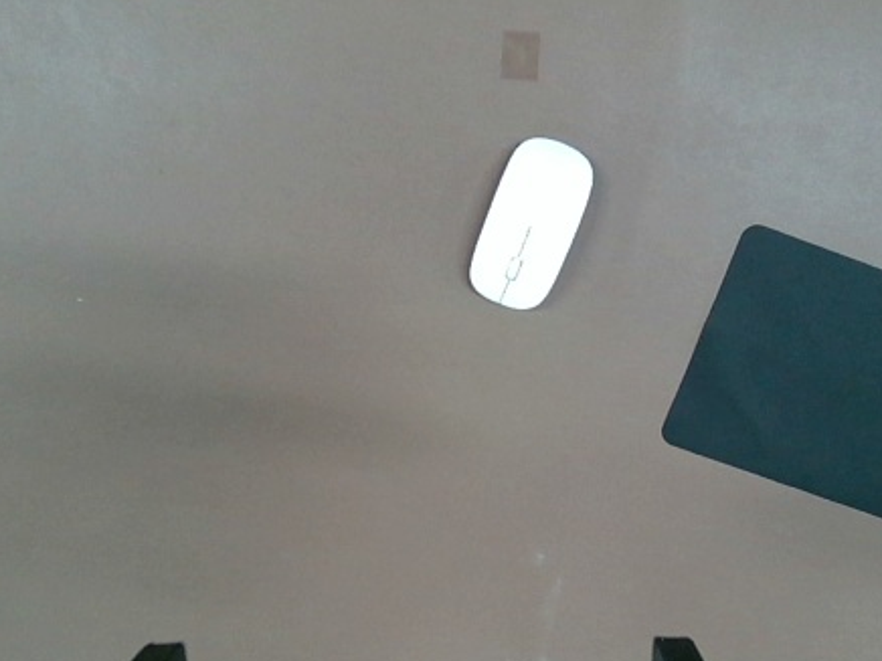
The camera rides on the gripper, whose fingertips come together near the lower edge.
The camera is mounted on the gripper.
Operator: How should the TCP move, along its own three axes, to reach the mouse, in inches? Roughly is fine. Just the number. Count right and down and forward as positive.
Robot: (2, -5, 14)
